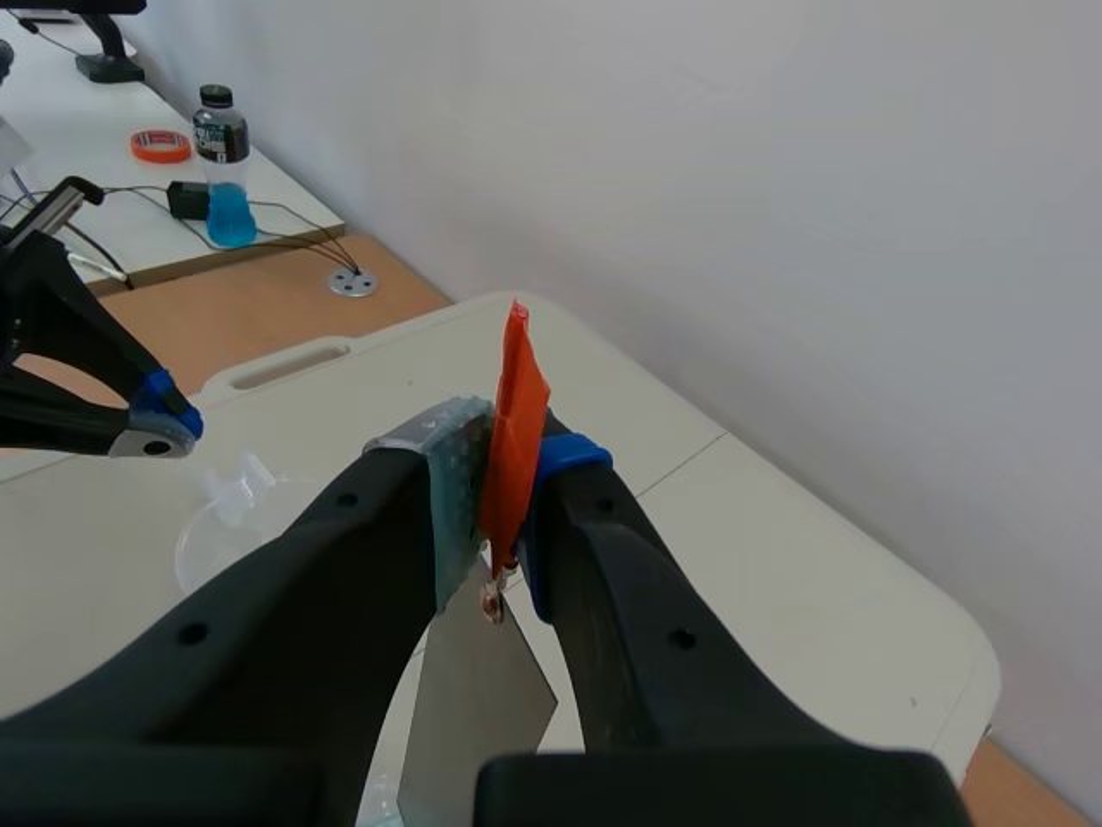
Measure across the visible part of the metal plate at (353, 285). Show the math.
Real span ≈ 7.2 cm
Edge pixels: (328, 282), (376, 282)
Span in pixels = 376 - 328 = 48 px
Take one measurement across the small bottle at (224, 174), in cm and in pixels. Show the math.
Real span ≈ 22.9 cm
Edge pixels: (215, 86), (233, 247)
Span in pixels = √((233 - 215)² + (247 - 86)²) = 162 px
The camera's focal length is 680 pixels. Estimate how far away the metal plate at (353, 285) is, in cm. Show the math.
Distance = focal length × real span / span in pixels = 680 × 7.2 / 48 = 102.0 cm
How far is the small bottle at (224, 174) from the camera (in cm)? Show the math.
Distance = focal length × real span / span in pixels = 680 × 22.9 / 162 = 96.1 cm
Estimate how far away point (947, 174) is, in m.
0.54
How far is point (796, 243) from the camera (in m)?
0.65
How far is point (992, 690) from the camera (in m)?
0.48
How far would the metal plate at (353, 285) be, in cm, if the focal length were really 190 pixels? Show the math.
Distance = focal length × real span / span in pixels = 190 × 7.2 / 48 = 28.5 cm
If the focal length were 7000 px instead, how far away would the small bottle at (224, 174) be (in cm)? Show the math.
Distance = focal length × real span / span in pixels = 7000 × 22.9 / 162 = 989.5 cm
